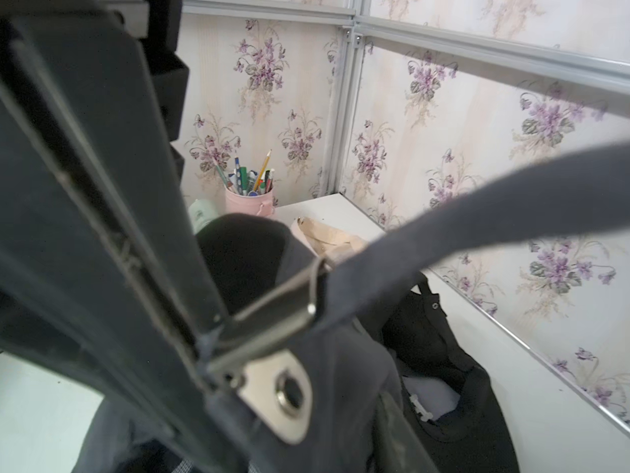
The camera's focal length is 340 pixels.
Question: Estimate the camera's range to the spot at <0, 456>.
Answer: 0.359 meters

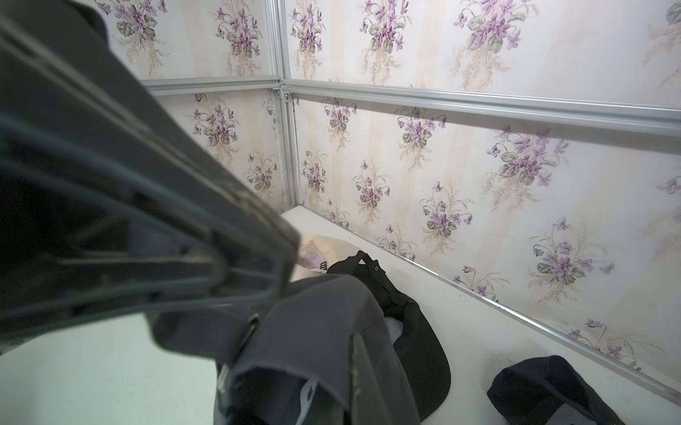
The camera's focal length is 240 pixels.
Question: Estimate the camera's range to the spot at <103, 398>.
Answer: 0.372 meters

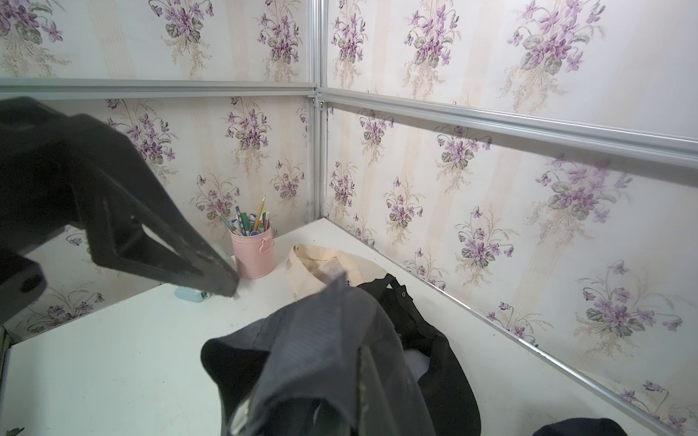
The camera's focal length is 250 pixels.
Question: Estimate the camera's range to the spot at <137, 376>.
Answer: 0.419 meters

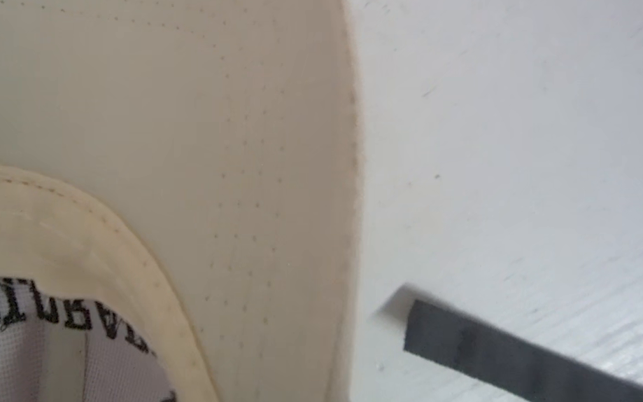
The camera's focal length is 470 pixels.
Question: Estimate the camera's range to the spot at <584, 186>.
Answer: 0.141 meters

